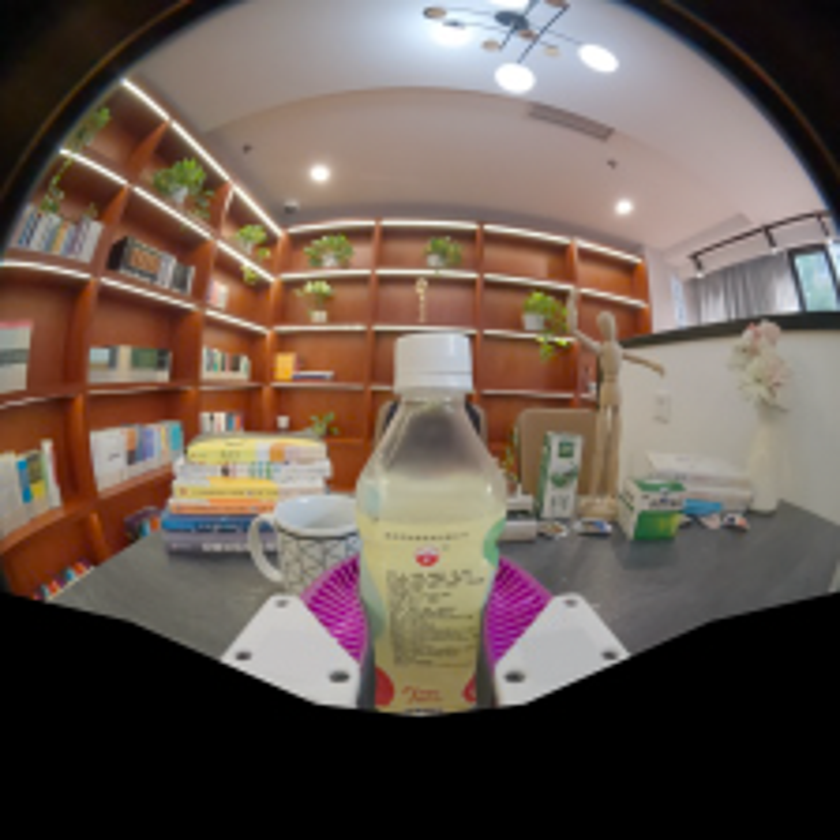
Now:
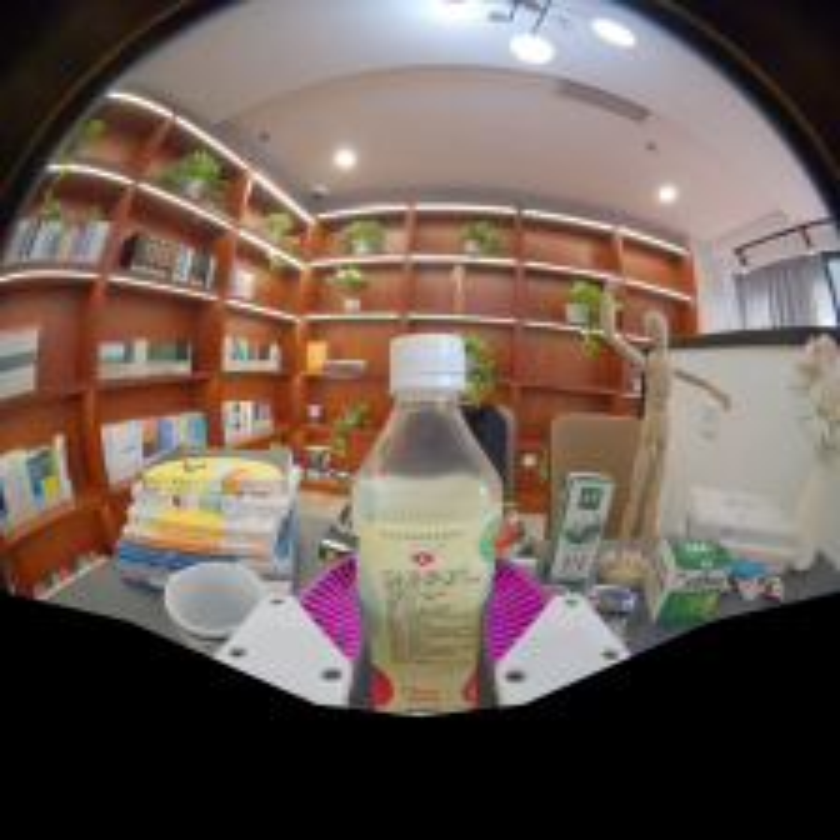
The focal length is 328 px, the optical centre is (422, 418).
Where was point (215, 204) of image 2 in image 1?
[199, 213]
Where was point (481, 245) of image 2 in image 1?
[444, 259]
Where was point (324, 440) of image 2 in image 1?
hidden
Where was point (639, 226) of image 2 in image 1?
[595, 238]
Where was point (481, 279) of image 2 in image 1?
[443, 291]
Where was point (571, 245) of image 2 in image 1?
[529, 258]
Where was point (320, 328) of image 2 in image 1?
[289, 339]
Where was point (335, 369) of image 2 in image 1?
[304, 379]
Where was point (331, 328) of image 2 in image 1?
[299, 339]
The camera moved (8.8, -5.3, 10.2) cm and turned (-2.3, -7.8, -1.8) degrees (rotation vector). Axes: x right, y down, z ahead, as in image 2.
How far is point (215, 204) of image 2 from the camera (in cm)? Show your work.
Same point in image 1: (199, 213)
Lens distortion: too large to triangulate
Depth by eye ≈ 111.0 cm
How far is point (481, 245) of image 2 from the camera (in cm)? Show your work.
Same point in image 1: (444, 259)
Lens distortion: too large to triangulate
Depth by eye ≈ 206.9 cm
